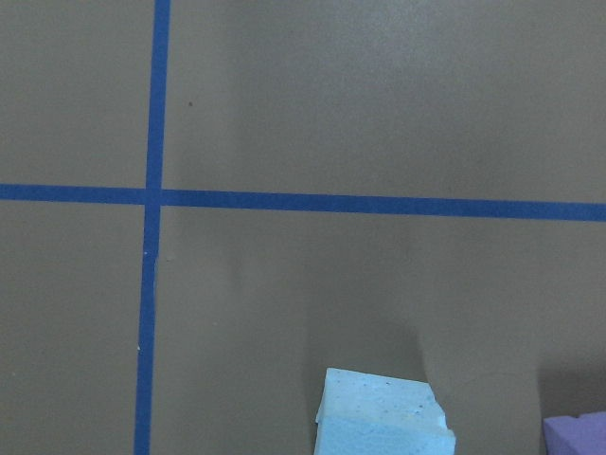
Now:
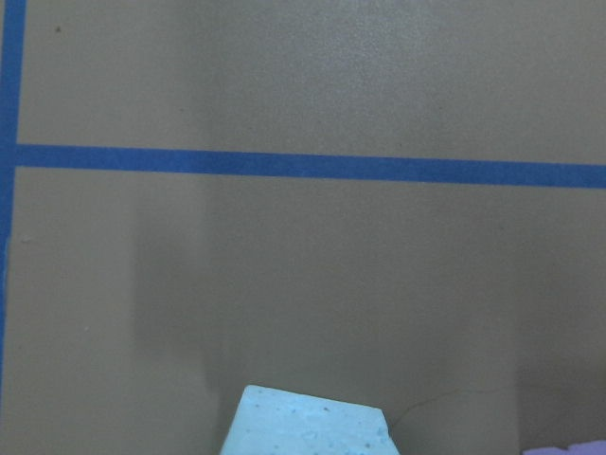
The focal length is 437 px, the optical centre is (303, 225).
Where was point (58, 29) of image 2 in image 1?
[190, 104]
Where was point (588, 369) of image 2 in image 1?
[595, 358]
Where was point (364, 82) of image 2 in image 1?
[421, 141]
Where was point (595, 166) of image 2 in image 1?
[601, 204]
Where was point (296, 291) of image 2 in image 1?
[370, 298]
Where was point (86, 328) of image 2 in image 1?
[214, 324]
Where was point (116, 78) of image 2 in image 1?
[234, 140]
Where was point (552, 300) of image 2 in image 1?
[567, 307]
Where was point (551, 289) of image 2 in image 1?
[566, 298]
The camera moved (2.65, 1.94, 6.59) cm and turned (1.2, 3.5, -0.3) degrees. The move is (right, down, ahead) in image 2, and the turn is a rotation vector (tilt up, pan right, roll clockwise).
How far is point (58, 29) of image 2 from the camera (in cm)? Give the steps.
In image 1: (190, 104)
Lens distortion: small
Corrected for the turn = (190, 104) rotated by (-1.2, -3.5, 0.3) degrees = (162, 111)
Disparity in x = 162 − 58 = 104 px
Pixels from centre = 162 − 303 = -141 px
Depth = (focal length × move right − pixels from centre × move ahead) ÷ disparity = (437 × 2.65 − (-141) × 6.59) ÷ 104 = (1158.05 − (-929.19)) ÷ 104 = 2087.24 ÷ 104 = 20.1 cm
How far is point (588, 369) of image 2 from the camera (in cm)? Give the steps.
In image 1: (595, 358)
Lens distortion: small
Corrected for the turn = (595, 358) rotated by (-1.2, -3.5, 0.3) degrees = (559, 364)
Disparity in x = 559 − 588 = -29 px
Pixels from centre = 559 − 303 = 256 px
Depth = (focal length × move right − pixels from centre × move ahead) ÷ disparity = (437 × 2.65 − 256 × 6.59) ÷ (-29) = (1158.05 − 1687.04) ÷ (-29) = -528.99 ÷ (-29) = 18.2 cm
